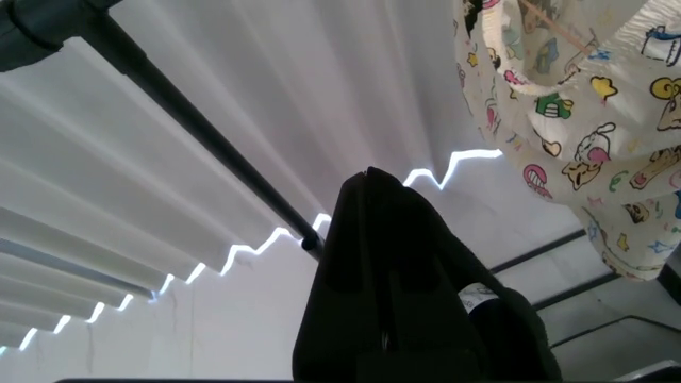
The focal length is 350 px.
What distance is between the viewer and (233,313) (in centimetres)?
137.0

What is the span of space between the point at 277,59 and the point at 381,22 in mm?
321

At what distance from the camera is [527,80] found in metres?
0.354

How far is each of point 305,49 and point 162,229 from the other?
87.3 centimetres

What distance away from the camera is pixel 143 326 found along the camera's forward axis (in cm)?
147.8

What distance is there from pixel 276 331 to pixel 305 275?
0.754ft

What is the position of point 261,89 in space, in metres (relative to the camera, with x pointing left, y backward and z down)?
(0.244, -1.084, -0.329)

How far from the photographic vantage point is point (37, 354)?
159.4cm

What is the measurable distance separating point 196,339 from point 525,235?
1280mm

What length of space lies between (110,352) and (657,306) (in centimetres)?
195.2

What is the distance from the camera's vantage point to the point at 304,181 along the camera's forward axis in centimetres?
149.5

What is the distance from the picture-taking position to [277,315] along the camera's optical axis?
1.308m

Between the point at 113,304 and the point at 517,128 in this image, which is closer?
the point at 517,128

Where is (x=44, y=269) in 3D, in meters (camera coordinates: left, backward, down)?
(1.064, -1.236, 0.269)

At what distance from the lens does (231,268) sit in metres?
1.481

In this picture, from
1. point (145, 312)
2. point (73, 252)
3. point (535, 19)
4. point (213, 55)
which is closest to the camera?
point (535, 19)

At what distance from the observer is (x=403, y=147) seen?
144.9 cm

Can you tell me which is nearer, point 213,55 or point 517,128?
point 517,128

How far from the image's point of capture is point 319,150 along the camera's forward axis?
132.5 cm

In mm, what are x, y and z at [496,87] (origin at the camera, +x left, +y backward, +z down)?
(-189, -415, -129)

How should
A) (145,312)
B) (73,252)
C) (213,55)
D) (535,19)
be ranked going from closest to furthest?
(535,19), (213,55), (73,252), (145,312)

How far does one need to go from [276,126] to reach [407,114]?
496mm
